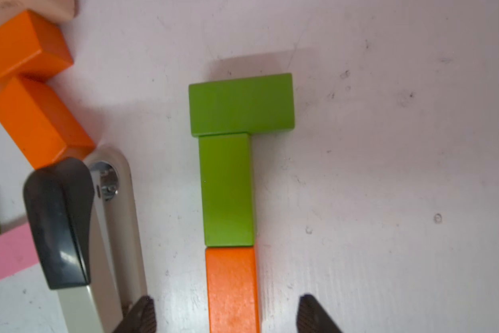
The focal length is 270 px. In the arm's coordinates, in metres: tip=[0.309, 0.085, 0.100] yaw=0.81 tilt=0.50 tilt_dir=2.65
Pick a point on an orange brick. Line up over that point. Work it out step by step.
Orange brick: at (233, 302)
Spot straight below the gripper: (247, 253)
Offset right in the image ≈ -0.008 m
Offset up in the image ≈ -0.027 m
Image right, in the arm's axes = (cos(yaw), sin(yaw)) = (cos(0.81), sin(0.81)) = (0.689, 0.724)
Image up, in the arm's axes = (-sin(yaw), cos(yaw)) = (-0.724, 0.689)
Move = offset right × image right + offset up × image up = -0.008 × (0.689, 0.724) + (-0.027) × (-0.724, 0.689) = (0.014, -0.024) m
Goal = tip + move = (0.309, 0.085) + (0.014, -0.024) = (0.323, 0.061) m
Length of the move = √(0.014² + (-0.024)²) = 0.028 m
Lined up already (within 0.02 m)? 0.028 ≥ 0.02, so no
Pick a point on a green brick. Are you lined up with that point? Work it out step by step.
Green brick: at (241, 103)
Spot straight below the gripper: (247, 253)
Offset right in the image ≈ -0.004 m
Offset up in the image ≈ 0.081 m
Image right, in the arm's axes = (cos(yaw), sin(yaw)) = (cos(0.81), sin(0.81)) = (0.689, 0.724)
Image up, in the arm's axes = (-sin(yaw), cos(yaw)) = (-0.724, 0.689)
Move = offset right × image right + offset up × image up = -0.004 × (0.689, 0.724) + 0.081 × (-0.724, 0.689) = (-0.061, 0.053) m
Goal = tip + move = (0.309, 0.085) + (-0.061, 0.053) = (0.248, 0.138) m
Length of the move = √((-0.061)² + 0.053²) = 0.081 m
Lined up (within 0.02 m)? 0.081 ≥ 0.02, so no
